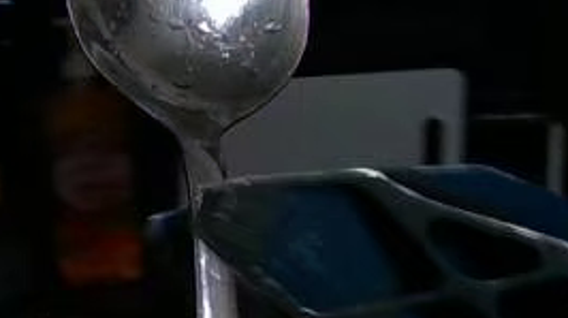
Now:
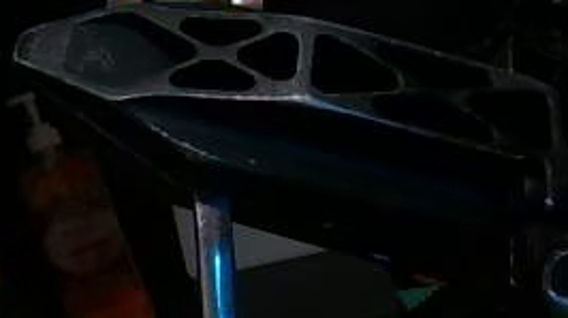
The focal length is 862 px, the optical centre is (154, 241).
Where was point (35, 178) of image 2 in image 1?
[61, 103]
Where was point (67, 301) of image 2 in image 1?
[60, 233]
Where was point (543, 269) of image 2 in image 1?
moved
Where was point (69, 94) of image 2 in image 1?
moved
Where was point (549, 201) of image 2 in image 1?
moved
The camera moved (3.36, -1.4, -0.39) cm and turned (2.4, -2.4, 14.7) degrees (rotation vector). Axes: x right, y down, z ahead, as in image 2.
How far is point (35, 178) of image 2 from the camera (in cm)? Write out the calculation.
Same point in image 1: (61, 103)
Lens distortion: small
Corrected for the turn = (61, 103) rotated by (-2.4, 2.4, -14.7) degrees = (70, 163)
Shift in x = 70 - 35 = 35 px
Pixels from centre = 70 - 154 = -84 px
Depth = (focal length × move right - pixels from centre × move ahead) / shift = (862 × 3.36 - (-84) × (-0.39)) / 35 = (2896.32 - 32.76) / 35 = 2863.56 / 35 = 81.8 cm
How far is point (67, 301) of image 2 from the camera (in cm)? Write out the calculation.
Same point in image 1: (60, 233)
Lens distortion: small
Corrected for the turn = (60, 233) rotated by (-2.4, 2.4, -14.7) degrees = (102, 288)
Shift in x = 102 - 67 = 35 px
Pixels from centre = 102 - 154 = -52 px
Depth = (focal length × move right - pixels from centre × move ahead) / shift = (862 × 3.36 - (-52) × (-0.39)) / 35 = (2896.32 - 20.28) / 35 = 2876.04 / 35 = 82.2 cm
